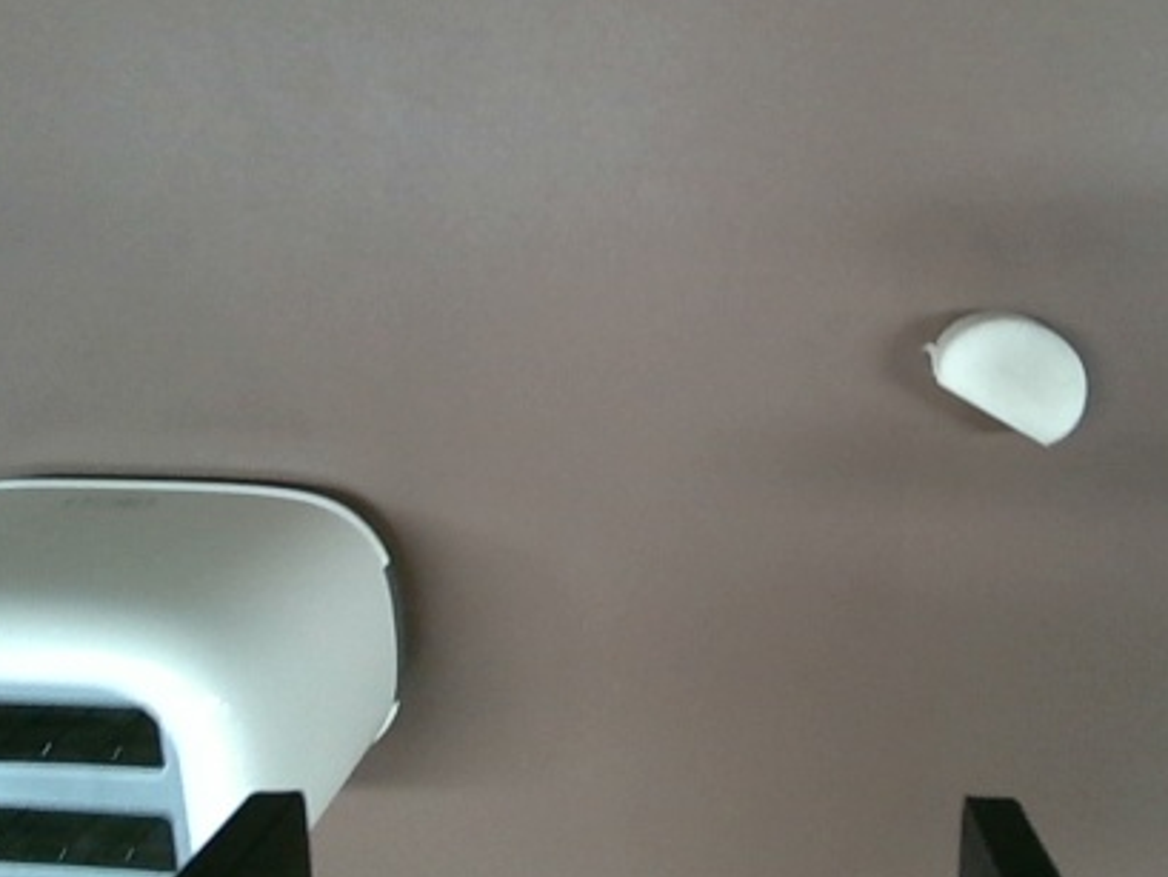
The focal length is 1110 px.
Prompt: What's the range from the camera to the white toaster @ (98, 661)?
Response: 36.7cm

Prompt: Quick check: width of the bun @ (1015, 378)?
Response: 4.4cm

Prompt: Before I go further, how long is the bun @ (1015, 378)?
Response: 6.8cm

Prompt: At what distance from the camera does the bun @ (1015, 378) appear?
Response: 44.9cm

